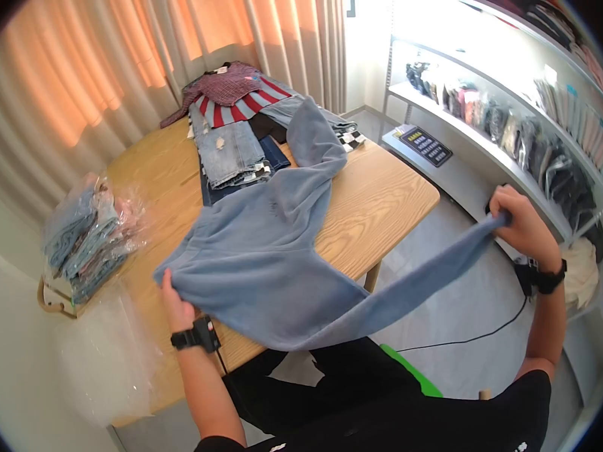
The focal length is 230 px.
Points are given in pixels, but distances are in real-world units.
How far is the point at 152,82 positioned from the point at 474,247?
1400 millimetres

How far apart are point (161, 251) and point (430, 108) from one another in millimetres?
1571

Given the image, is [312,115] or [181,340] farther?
[312,115]

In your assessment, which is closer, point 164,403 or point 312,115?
point 164,403

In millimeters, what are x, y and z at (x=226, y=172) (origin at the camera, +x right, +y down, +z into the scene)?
(-219, -159, 640)

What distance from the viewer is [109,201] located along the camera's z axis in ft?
1.562

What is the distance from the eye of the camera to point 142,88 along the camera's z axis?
0.833 m

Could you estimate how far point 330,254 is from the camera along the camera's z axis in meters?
0.521

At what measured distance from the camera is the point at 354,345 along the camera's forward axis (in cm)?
61.7

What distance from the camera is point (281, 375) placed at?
1026 millimetres

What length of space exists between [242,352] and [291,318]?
0.130 meters

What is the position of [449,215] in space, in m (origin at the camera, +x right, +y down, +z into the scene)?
(1.010, -0.078, 1.344)

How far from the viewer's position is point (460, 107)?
102.6 centimetres

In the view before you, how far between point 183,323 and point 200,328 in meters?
0.040

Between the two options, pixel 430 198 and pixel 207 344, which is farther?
pixel 430 198

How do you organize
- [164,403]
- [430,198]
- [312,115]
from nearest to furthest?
[164,403], [430,198], [312,115]

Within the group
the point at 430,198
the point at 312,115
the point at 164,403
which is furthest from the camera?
the point at 312,115

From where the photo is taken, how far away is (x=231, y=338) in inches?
17.20

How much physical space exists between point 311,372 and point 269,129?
3.450 feet

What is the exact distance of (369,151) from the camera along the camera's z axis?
68.8 centimetres

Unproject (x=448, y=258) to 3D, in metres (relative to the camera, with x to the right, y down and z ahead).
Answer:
(0.232, 0.048, 0.309)

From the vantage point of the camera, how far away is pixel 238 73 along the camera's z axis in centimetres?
93.2

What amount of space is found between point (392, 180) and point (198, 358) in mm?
647
